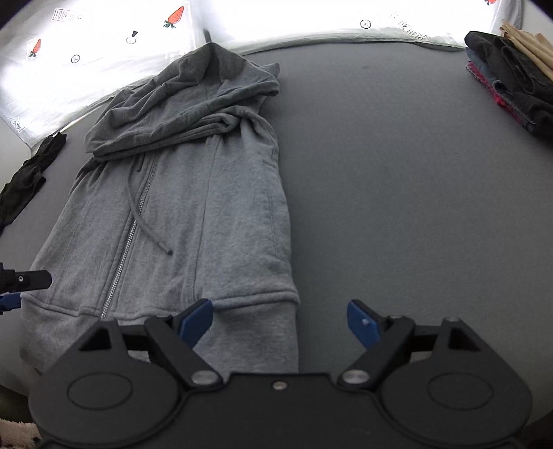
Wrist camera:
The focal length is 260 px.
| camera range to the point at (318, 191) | 231 mm |
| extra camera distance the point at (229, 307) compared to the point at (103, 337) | 84 mm |
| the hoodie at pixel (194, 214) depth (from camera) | 225 mm |
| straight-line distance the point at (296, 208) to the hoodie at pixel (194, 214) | 94 mm |
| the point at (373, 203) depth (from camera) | 216 mm |
